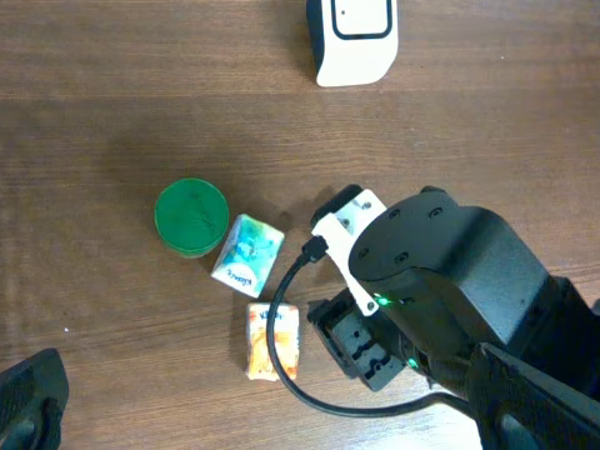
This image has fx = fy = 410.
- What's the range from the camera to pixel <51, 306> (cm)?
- Approximately 38.6 cm.
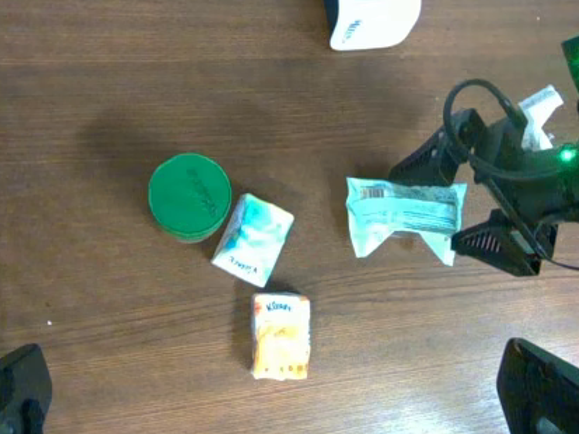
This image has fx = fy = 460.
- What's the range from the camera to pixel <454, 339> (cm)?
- Approximately 48.4 cm.
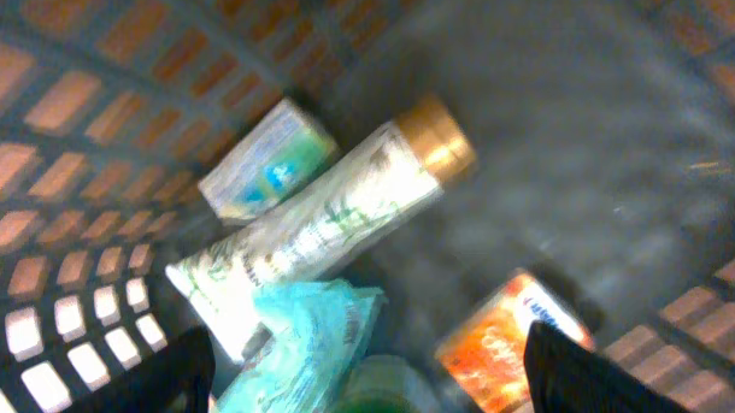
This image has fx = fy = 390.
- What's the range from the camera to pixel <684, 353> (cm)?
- Approximately 18.9 cm.
